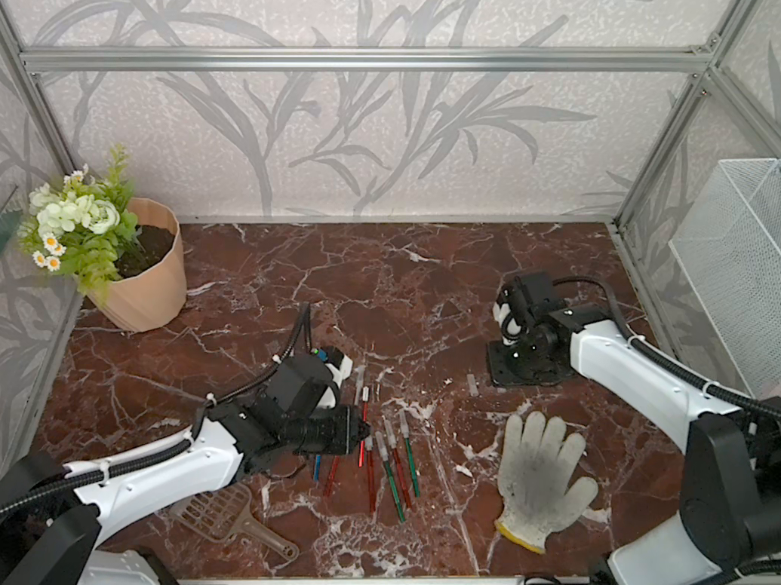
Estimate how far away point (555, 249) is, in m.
1.186
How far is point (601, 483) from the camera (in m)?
0.869
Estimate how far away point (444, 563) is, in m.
0.796
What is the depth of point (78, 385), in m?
0.982
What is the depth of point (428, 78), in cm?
101.9
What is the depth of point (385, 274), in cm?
113.5
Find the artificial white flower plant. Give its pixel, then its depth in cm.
(81, 225), 80.4 cm
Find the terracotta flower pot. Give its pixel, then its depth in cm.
(149, 292), 91.8 cm
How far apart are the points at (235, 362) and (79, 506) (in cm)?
56.3
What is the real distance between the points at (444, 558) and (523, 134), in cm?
78.4
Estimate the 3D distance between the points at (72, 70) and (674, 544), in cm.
111.1
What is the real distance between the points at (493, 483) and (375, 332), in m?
0.332
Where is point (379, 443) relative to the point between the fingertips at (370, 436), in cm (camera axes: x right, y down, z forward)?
1.9, 3.5, 7.9
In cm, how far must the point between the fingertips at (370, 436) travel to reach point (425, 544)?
17.4
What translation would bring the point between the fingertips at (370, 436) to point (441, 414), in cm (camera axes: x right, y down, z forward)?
12.7, -0.2, 12.1
